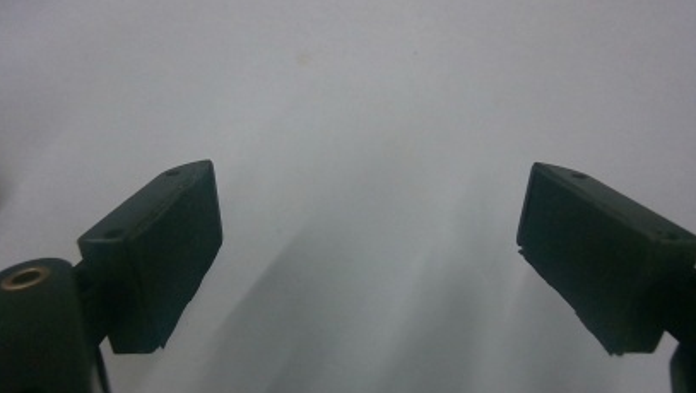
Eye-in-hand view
point (53,211) compared to point (93,11), nearer: point (53,211)
point (637,383) depth estimate (millimeters): 105
distance point (53,211) to point (358,305) (millimeters): 108
depth order point (158,99) vs point (358,305) - farther: point (158,99)
Euclidean point (637,383)–point (93,11) (millimeters): 267
point (262,28) → point (382,354) length (millimeters): 157
depth to point (382,354) (millimeters): 106
depth at point (262,28) (millimeters): 181
